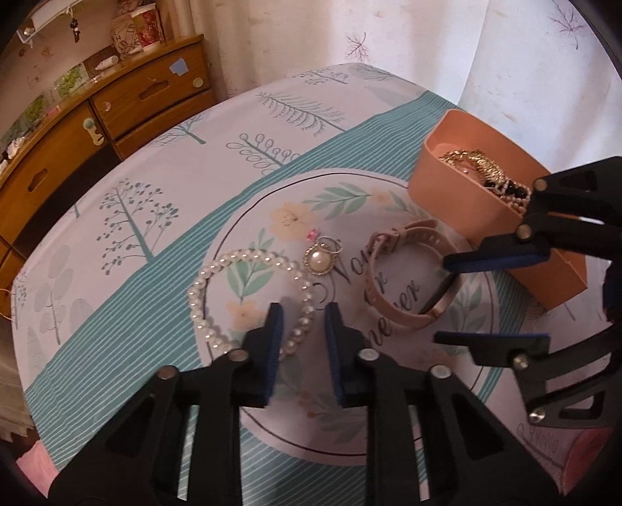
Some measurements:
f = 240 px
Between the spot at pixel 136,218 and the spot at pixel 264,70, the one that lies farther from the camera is the spot at pixel 264,70.
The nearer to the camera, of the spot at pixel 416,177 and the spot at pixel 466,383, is the spot at pixel 466,383.
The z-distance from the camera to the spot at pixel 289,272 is 14.9 centimeters.
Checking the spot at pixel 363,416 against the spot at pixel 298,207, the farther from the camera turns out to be the spot at pixel 298,207.
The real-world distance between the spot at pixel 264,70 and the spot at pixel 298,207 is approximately 42.5 centimeters.
